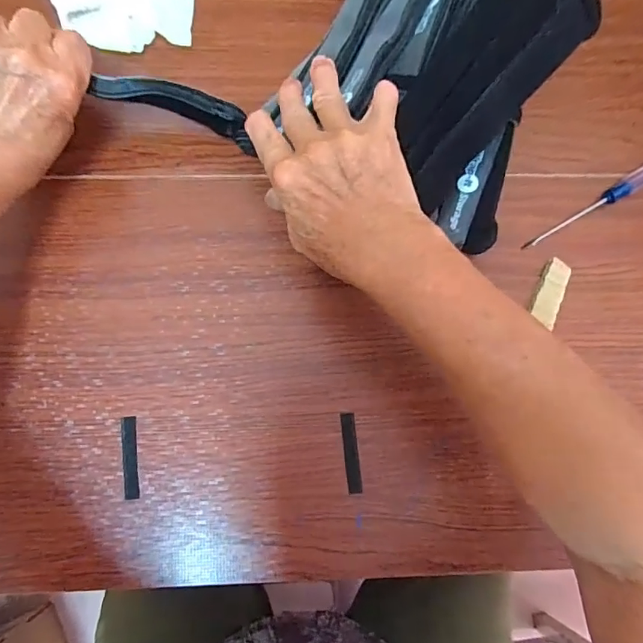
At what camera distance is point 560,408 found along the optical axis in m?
0.227

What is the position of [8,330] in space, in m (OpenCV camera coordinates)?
(-0.214, 0.009, 0.303)

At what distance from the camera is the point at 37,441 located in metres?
0.294

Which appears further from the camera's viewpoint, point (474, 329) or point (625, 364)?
point (625, 364)

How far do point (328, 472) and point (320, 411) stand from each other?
4.2cm

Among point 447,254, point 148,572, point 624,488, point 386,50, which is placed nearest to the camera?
point 624,488

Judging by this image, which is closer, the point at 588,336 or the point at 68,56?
the point at 68,56

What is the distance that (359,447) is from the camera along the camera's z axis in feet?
1.046

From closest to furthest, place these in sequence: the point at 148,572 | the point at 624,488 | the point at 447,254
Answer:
the point at 624,488 < the point at 447,254 < the point at 148,572

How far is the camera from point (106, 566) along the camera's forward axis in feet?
0.911

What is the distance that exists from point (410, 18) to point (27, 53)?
246mm

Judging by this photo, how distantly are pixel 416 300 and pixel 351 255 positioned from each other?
0.044 meters

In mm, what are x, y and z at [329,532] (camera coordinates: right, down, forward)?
(4, 145, 304)

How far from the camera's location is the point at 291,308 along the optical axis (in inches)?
13.57

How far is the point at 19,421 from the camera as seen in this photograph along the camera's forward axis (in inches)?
11.61

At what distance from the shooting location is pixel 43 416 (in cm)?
30.0

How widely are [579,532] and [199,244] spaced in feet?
0.960

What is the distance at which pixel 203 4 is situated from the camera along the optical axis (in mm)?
393

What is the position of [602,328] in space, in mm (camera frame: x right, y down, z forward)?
(207, 10, 367)

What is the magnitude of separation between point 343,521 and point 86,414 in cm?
19.1

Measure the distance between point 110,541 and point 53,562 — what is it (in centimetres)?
3.7

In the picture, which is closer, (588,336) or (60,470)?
(60,470)

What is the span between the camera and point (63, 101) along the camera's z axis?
28.4 cm
